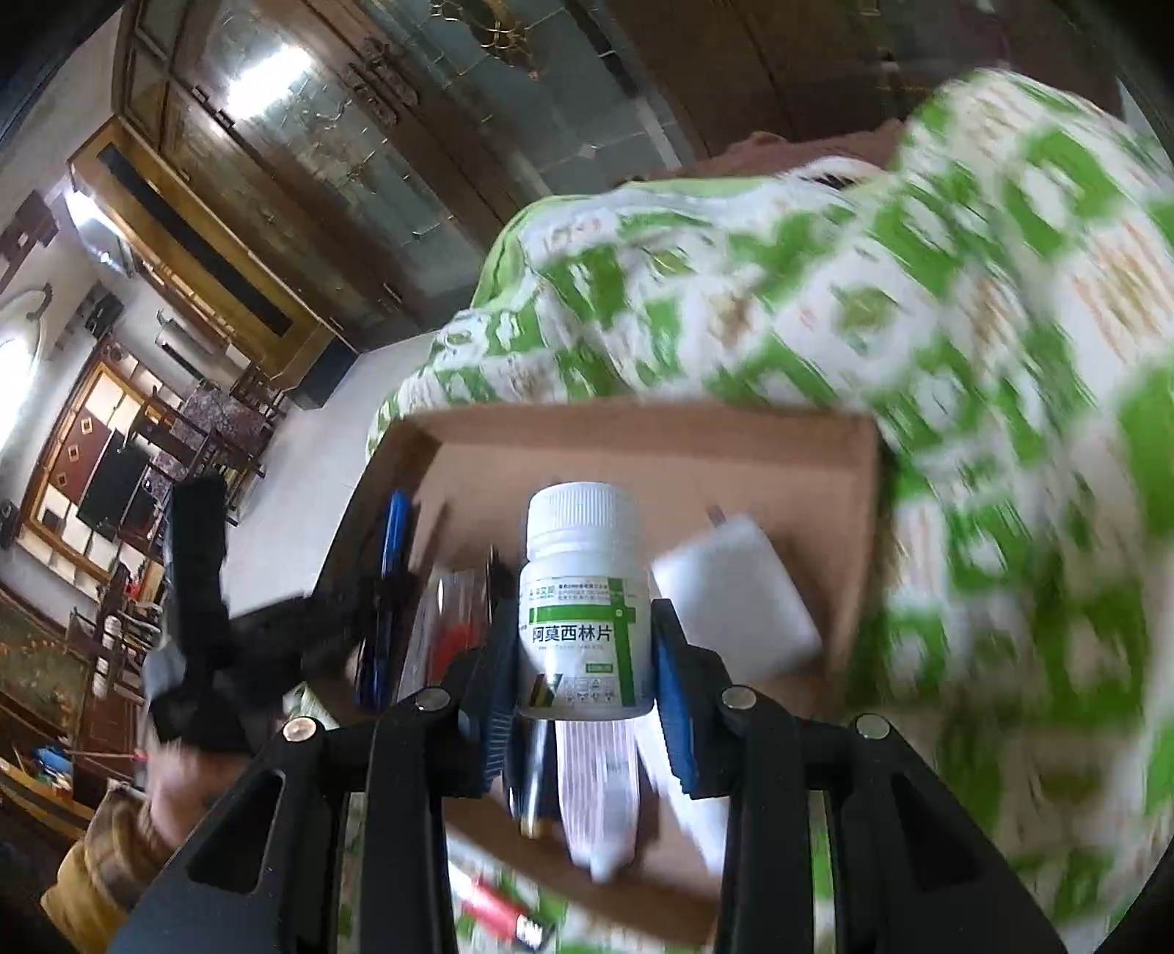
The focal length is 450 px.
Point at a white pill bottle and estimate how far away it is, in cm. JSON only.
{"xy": [585, 654], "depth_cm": 9.4}
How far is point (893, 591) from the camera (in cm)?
13.8
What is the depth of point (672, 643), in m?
0.10
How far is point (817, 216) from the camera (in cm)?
13.4
